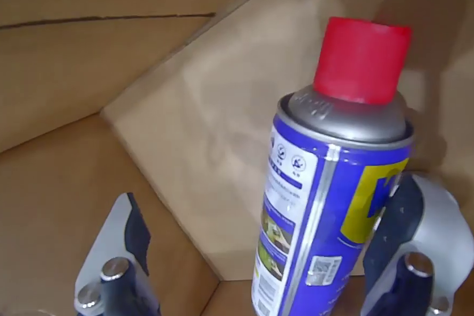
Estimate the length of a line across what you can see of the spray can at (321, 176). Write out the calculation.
True size ≈ 5.5 cm
Endpoints: (267, 170), (394, 186)
Size in pixels = √((394 − 267)² + (186 − 170)²) = 128 px
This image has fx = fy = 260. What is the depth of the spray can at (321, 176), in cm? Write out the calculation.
Distance = focal length × true size / size in pixels = 260 × 5.5 / 128 = 11.2 cm
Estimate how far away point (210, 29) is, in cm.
15.2
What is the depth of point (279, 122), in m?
0.105
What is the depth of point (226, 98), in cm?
17.3
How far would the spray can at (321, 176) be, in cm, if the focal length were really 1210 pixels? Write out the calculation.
Distance = focal length × true size / size in pixels = 1210 × 5.5 / 128 = 52.0 cm
